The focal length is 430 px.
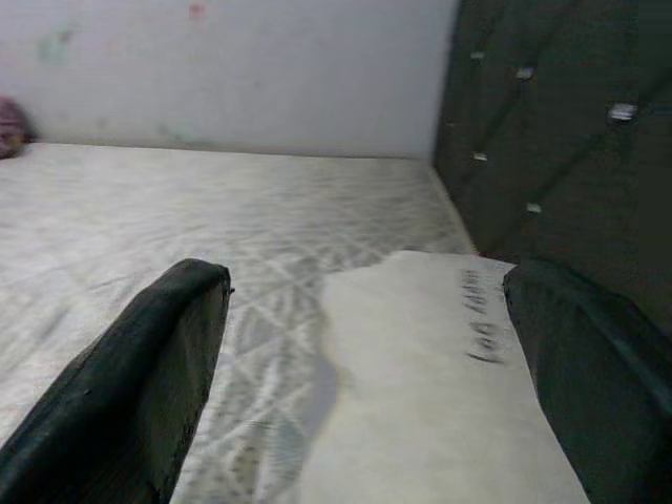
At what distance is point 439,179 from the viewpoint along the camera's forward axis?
113.0 centimetres

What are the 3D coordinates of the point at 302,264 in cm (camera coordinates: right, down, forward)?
(-6.3, 3.1, 78.5)

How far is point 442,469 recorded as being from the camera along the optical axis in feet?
1.001

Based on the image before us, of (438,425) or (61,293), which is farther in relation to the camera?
(61,293)

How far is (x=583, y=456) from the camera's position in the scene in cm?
7.5

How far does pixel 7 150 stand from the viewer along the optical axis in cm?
115.8

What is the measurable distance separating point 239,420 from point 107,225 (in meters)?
0.579

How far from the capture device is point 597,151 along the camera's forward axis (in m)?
0.483

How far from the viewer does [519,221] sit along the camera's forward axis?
2.195ft

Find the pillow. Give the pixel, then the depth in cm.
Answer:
[440, 369], 37.6 cm

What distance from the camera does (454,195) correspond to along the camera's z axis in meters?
1.001

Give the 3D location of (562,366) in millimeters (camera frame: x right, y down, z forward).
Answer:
(43, 23, 81)

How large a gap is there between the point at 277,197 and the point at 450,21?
2.082ft

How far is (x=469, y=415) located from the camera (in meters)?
0.335

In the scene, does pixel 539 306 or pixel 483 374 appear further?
pixel 483 374

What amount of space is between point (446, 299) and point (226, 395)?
0.299m

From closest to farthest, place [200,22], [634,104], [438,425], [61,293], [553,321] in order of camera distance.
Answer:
[553,321] < [438,425] < [634,104] < [61,293] < [200,22]

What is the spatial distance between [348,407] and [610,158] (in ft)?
1.258
